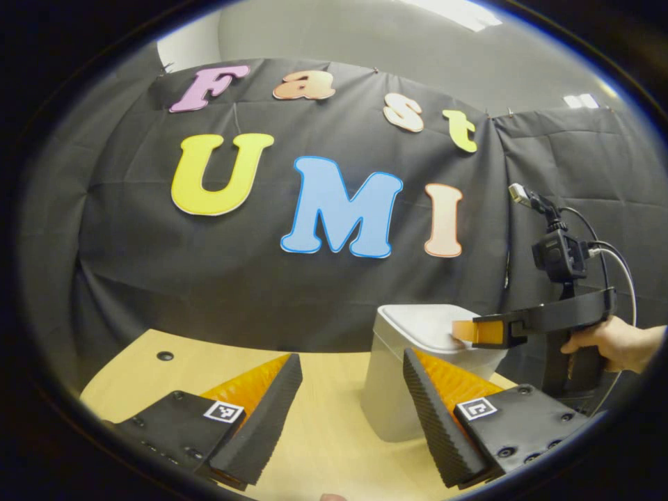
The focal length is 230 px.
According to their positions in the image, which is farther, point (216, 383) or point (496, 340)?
point (216, 383)

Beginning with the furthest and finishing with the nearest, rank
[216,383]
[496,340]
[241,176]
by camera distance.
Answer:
[241,176] → [216,383] → [496,340]

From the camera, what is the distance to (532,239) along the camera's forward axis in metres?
0.80

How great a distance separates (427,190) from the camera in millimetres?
806

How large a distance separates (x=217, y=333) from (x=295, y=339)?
0.28 meters

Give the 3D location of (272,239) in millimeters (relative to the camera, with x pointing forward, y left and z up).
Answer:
(687, 195, 39)

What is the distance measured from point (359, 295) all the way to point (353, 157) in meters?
0.56

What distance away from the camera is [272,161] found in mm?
681

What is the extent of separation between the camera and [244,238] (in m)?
0.67

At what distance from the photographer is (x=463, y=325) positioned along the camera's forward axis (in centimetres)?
25.2

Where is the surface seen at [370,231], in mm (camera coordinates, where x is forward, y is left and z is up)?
(752, -124, 75)

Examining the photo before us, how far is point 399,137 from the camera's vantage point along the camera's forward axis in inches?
31.46

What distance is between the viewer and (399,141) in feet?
2.62

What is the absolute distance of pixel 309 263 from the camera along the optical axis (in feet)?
2.34

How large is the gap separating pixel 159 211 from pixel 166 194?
0.07 meters

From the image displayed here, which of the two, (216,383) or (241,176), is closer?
(216,383)

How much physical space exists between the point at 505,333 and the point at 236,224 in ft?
2.36

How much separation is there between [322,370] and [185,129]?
1124 mm

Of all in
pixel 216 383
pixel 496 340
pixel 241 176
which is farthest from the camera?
pixel 241 176

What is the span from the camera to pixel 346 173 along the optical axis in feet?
2.44

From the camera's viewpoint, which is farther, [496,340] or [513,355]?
[513,355]

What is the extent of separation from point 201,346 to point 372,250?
2.408 feet

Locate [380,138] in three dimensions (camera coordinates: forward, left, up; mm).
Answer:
(778, -178, 514)
